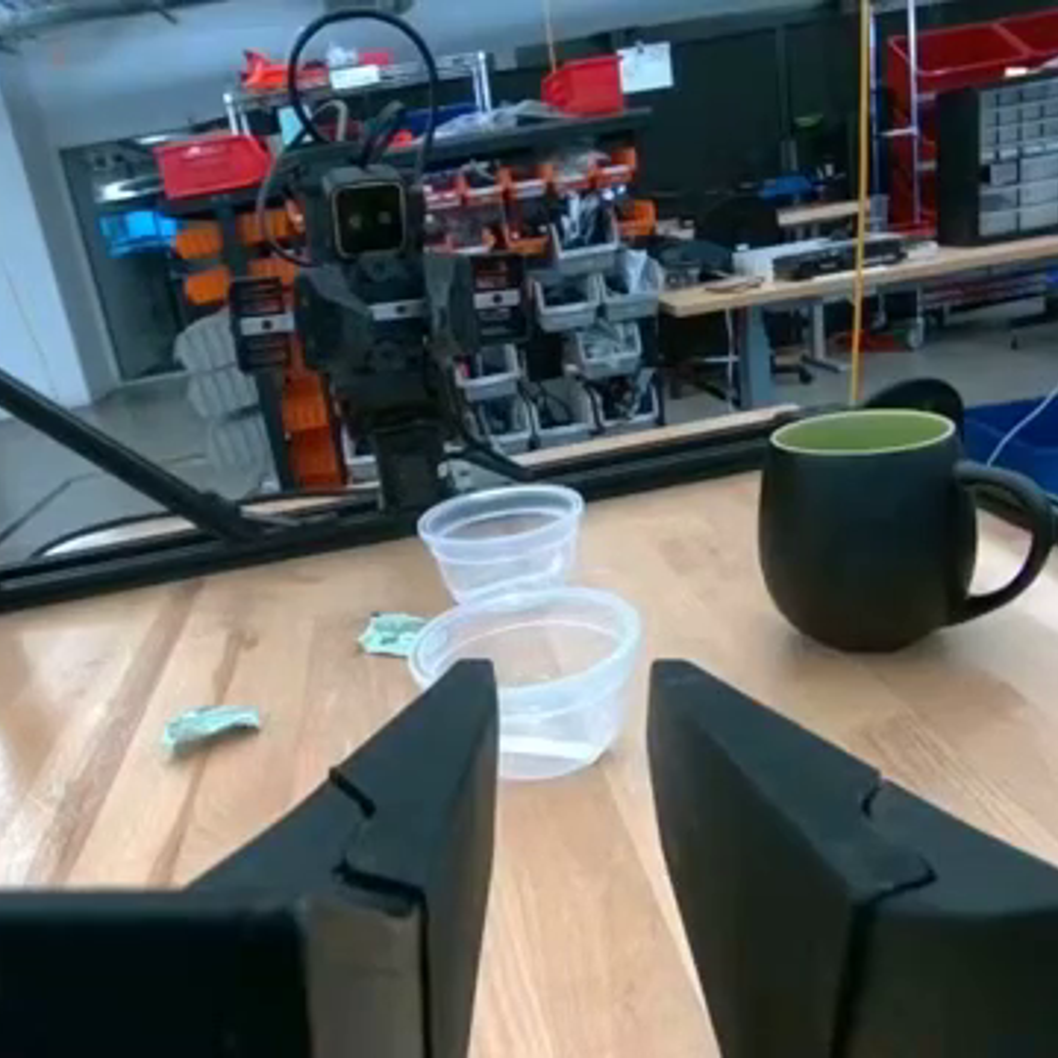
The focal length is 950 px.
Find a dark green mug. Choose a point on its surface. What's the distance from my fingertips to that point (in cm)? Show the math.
Where the fingertips would meet: pixel (569, 697), depth ≈ 10.9 cm
Dark green mug: pixel (865, 504), depth ≈ 43.0 cm
Ahead = object depth - fingertip depth = 43.0 - 10.9 = 32.1 cm
Right of the fingertips ≈ 16.6 cm
Down from the fingertips ≈ -3.3 cm
Total distance = √(ahead² + right² + down²) = √(32.1² + 16.6² + (-3.3)²) = 36.3 cm
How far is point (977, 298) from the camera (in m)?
4.604
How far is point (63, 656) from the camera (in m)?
0.645
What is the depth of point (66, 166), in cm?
506.8
